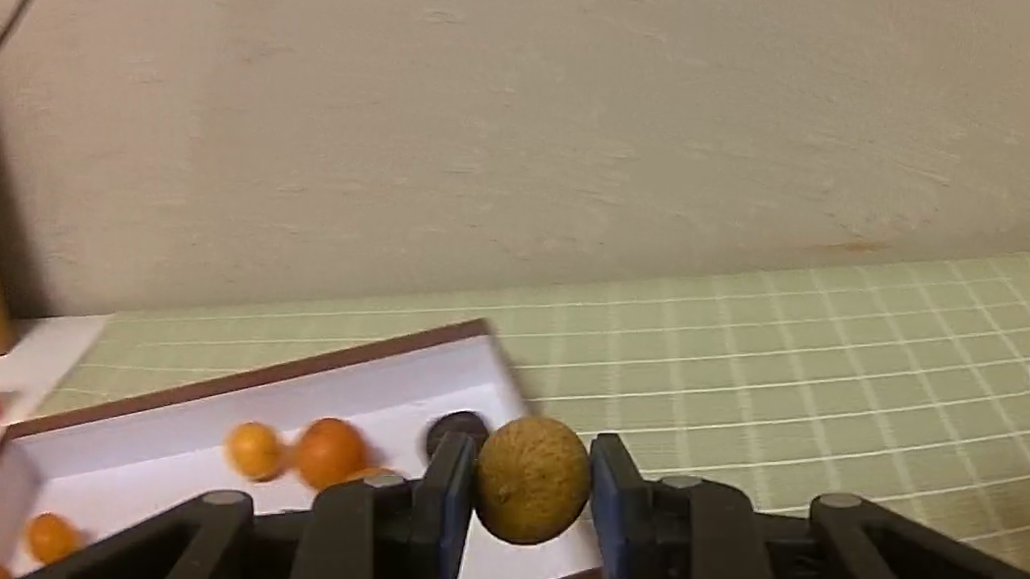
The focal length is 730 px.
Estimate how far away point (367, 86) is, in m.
0.53
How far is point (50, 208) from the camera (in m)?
0.60
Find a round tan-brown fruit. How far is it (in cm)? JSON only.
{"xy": [531, 492], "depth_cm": 13.9}
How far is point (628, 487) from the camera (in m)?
0.11
